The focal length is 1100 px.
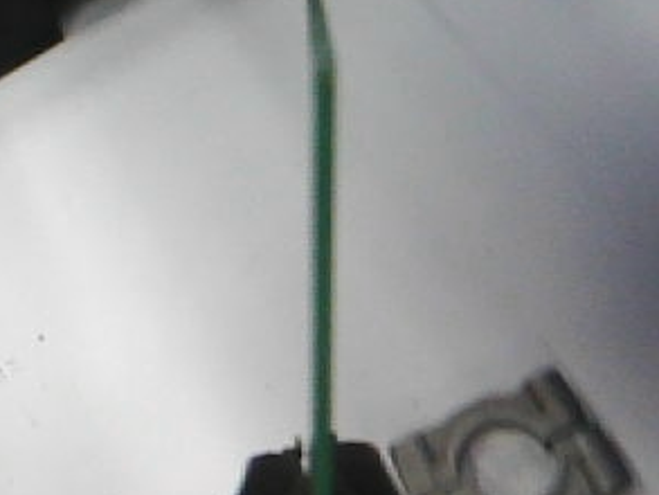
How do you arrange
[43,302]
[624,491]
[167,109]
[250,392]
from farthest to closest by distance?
[167,109], [43,302], [250,392], [624,491]

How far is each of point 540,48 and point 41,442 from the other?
20.6cm

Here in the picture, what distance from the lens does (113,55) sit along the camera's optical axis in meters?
0.415

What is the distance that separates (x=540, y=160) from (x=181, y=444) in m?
0.142

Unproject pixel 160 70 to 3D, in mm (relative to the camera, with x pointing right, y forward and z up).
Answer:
(-62, 406, 65)

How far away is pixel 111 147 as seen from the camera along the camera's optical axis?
1.293ft

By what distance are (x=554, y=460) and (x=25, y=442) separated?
16.2 centimetres

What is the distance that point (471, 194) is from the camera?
35.1 centimetres

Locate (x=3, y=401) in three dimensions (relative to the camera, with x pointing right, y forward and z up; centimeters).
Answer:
(-10.5, 35.5, -4.9)

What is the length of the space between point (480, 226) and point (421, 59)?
0.228 ft

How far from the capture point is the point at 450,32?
1.255 feet

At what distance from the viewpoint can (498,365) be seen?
1.057 ft

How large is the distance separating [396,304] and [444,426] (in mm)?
46

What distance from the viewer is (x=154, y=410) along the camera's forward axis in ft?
1.119

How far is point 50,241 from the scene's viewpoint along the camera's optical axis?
1.248 ft

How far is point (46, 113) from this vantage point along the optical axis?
1.340ft

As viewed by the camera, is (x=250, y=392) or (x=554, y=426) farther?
(x=250, y=392)

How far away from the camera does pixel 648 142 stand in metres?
0.344

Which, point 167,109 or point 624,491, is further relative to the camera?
point 167,109

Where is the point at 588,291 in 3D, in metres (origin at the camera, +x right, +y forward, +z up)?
(0.075, 0.327, -0.013)

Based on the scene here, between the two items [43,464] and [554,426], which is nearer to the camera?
[554,426]

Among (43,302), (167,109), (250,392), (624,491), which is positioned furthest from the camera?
(167,109)

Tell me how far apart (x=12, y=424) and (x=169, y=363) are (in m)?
0.054
